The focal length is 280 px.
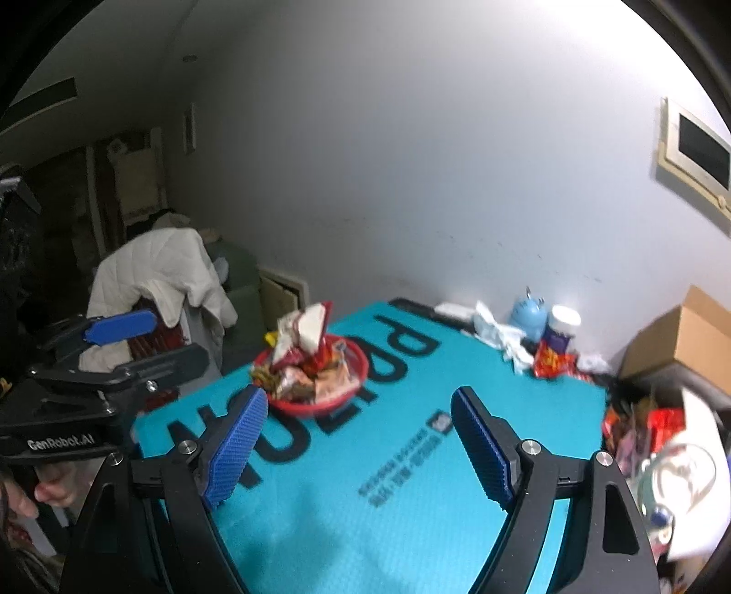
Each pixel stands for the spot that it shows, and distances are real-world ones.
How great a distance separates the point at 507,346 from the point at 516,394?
0.344 ft

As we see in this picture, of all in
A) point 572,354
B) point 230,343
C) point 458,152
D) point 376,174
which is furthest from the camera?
point 230,343

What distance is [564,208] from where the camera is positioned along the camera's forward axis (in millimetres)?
418

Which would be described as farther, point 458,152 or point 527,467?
point 458,152

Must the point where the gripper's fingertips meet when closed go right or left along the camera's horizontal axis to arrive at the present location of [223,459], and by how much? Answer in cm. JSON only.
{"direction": "left", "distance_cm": 4.4}

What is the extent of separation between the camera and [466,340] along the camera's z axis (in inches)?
22.14

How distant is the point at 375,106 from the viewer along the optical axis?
59.9 centimetres

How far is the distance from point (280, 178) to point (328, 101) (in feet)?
1.249

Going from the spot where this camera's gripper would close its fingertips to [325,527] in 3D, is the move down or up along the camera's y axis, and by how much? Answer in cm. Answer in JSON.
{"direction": "down", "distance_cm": 20.5}

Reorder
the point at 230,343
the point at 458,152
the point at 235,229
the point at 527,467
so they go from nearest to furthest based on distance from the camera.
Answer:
the point at 527,467 < the point at 458,152 < the point at 230,343 < the point at 235,229

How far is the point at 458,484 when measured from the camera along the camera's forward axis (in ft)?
0.947

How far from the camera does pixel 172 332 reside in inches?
28.10

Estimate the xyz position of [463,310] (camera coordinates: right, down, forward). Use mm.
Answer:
(245, -4, 634)

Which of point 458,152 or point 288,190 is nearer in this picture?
point 458,152

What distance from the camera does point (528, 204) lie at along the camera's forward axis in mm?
468

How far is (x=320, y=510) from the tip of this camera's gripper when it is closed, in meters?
0.242

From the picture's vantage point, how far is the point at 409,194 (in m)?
0.651

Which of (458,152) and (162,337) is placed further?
(162,337)

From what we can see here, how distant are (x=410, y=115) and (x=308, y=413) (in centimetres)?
67.3

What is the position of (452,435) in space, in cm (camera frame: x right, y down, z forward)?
(13.1, 17.6, 36.0)

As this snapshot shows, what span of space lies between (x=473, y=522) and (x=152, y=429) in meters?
0.475

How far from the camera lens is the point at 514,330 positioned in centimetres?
50.5

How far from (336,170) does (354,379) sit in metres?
0.666

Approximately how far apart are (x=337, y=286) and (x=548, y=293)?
67.2cm

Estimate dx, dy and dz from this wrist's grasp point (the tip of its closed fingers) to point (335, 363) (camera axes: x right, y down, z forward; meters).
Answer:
(-0.037, 0.037, 0.274)

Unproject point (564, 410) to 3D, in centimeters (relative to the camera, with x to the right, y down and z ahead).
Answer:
(34.2, 16.4, 35.9)

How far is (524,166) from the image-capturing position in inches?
17.32
